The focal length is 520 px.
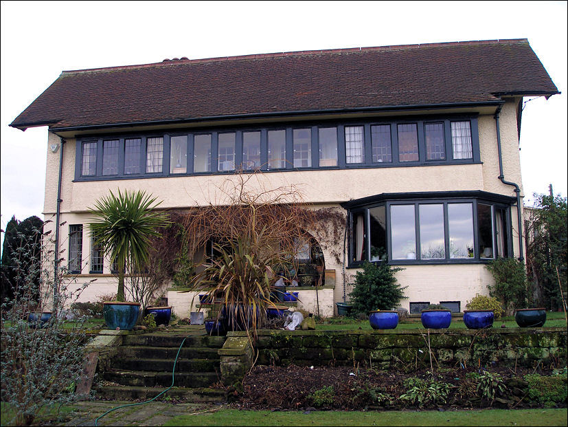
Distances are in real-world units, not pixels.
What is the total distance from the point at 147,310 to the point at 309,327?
4.05 meters

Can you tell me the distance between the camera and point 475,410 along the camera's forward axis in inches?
271

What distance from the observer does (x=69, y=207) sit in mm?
16938

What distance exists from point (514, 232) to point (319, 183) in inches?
228

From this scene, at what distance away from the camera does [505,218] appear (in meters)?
15.1

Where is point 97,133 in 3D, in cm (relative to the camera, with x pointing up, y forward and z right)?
(261, 1694, -605)

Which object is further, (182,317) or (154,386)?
(182,317)

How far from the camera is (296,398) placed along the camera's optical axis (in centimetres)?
732

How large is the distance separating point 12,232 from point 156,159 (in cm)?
621

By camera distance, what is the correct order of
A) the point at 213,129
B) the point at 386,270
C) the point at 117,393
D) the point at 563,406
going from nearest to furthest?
1. the point at 563,406
2. the point at 117,393
3. the point at 386,270
4. the point at 213,129

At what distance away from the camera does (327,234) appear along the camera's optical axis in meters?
15.6

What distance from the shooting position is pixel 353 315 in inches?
546

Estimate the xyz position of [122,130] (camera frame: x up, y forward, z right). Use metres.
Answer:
(2.66, 16.84, -5.22)

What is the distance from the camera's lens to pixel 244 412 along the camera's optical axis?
697 cm

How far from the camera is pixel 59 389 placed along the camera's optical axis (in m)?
6.82

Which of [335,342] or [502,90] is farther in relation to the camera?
[502,90]

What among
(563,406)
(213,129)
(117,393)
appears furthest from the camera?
(213,129)

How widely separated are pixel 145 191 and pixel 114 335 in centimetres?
740

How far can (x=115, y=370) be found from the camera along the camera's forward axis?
8.90m

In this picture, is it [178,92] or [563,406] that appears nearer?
[563,406]

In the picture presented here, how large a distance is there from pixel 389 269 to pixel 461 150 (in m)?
4.39

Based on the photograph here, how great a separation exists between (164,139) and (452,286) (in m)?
9.77

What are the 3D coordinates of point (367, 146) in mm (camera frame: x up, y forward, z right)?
(2027, 15695, 2523)
